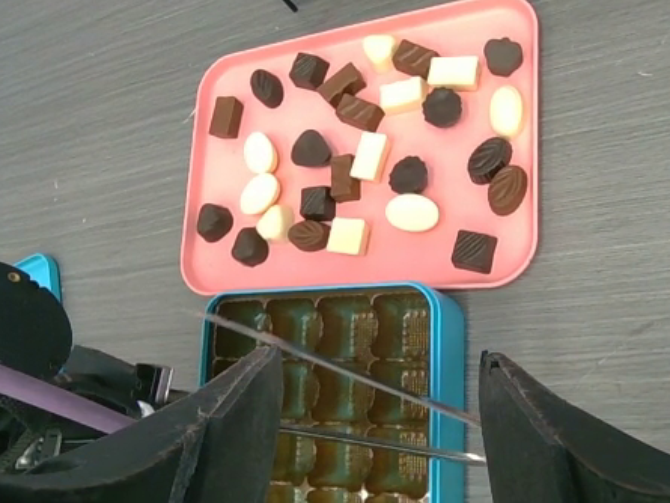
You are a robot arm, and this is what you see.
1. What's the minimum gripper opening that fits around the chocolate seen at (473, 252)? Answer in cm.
That'd be about 2.8 cm.
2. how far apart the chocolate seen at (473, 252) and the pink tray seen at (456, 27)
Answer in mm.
That's roughly 181 mm.
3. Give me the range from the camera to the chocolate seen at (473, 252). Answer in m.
Roughly 0.405 m.
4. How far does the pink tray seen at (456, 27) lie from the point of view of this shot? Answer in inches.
The camera is 17.7 in from the pink tray seen at (456, 27).
